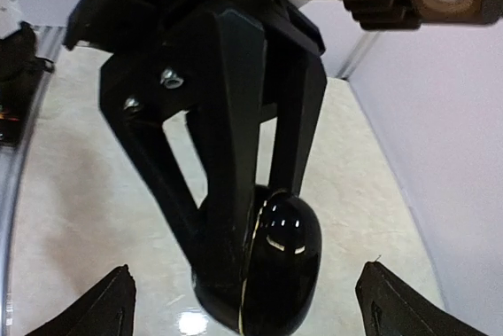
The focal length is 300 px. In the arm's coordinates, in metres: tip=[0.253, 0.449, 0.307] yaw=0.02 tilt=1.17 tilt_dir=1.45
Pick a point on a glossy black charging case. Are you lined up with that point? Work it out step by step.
Glossy black charging case: pixel (280, 273)
Where the gripper would land if lowered straight down: (247, 285)
Error right in the picture ≈ 0.002 m
Error up in the picture ≈ -0.002 m
Picture right, in the arm's axes = (cos(yaw), sin(yaw)) = (cos(0.02), sin(0.02)) = (1.000, 0.020)
Picture up, in the arm's axes = (-sin(yaw), cos(yaw)) = (-0.020, 1.000)
Move = error right · picture right + error up · picture up = 0.002 · (1.000, 0.020) + (-0.002) · (-0.020, 1.000) = (0.002, -0.002) m
Target = tip + move = (0.253, 0.449) + (0.002, -0.002) = (0.255, 0.447) m
Length of the move = √(0.002² + (-0.002)²) = 0.003 m
Lined up (within 0.02 m)? 0.003 < 0.02, so yes
